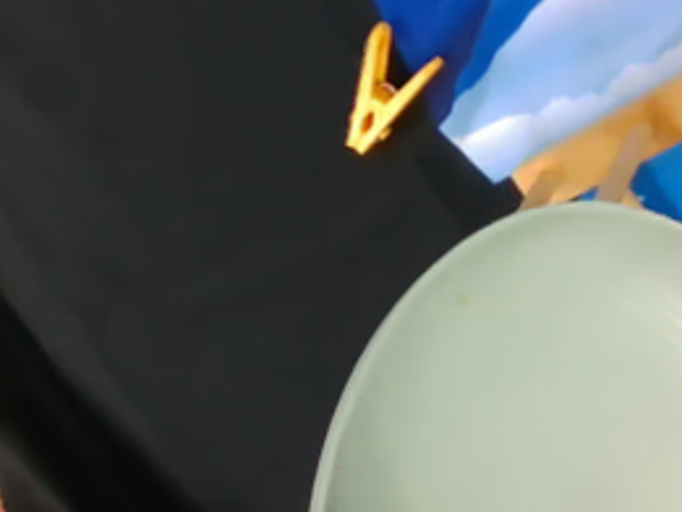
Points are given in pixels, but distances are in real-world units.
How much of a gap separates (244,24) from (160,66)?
5.2 cm

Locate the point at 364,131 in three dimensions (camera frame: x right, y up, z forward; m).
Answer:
(0.010, 0.053, 0.504)

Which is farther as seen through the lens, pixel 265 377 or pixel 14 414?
pixel 14 414

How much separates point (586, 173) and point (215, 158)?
18.0 centimetres

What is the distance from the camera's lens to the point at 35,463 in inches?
26.37

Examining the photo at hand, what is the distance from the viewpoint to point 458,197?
0.511 m

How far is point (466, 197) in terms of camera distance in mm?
509

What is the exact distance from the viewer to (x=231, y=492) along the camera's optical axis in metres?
0.654

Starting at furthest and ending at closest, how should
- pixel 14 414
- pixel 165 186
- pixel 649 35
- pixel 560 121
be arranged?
pixel 14 414 → pixel 165 186 → pixel 560 121 → pixel 649 35

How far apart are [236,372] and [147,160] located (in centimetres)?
12.1

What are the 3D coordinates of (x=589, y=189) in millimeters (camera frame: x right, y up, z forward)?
(97, 26, 463)

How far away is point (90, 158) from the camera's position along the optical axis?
58.4cm

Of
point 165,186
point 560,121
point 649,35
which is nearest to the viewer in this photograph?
point 649,35

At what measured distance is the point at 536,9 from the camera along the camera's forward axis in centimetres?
45.9

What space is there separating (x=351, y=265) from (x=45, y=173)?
0.559 ft

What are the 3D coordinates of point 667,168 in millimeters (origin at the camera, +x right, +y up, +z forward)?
(128, 34, 467)

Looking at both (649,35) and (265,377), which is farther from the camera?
(265,377)

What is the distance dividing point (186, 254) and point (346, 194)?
10.0 cm

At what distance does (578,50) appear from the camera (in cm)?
46.0

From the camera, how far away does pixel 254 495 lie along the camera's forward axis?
2.127 ft

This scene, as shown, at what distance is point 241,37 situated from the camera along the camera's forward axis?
20.43 inches

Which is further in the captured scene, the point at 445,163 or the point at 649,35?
the point at 445,163

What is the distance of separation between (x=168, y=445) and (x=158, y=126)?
0.637ft
